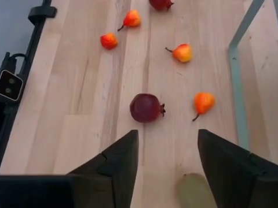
Q1. If I'm looking through this camera, how far away is the spot at pixel (x=96, y=94)? Use centimetres. Roughly is fine.
A1. The estimated depth of the spot at pixel (x=96, y=94) from the camera is 34 cm.

Q2. If I'm looking through this camera, how far away is the dark-red ball at (x=147, y=108)? Use centimetres. Roughly is fine.
A2. The estimated depth of the dark-red ball at (x=147, y=108) from the camera is 27 cm.

Q3. If I'm looking through this camera, how far away is the brown oval kiwi at (x=195, y=189)? Use centimetres. Roughly is fine.
A3. The estimated depth of the brown oval kiwi at (x=195, y=189) from the camera is 22 cm.

Q4. If I'm looking through this camera, how far away is the spot at pixel (x=238, y=39)? Use centimetres. Roughly is fine.
A4. The estimated depth of the spot at pixel (x=238, y=39) from the camera is 32 cm.

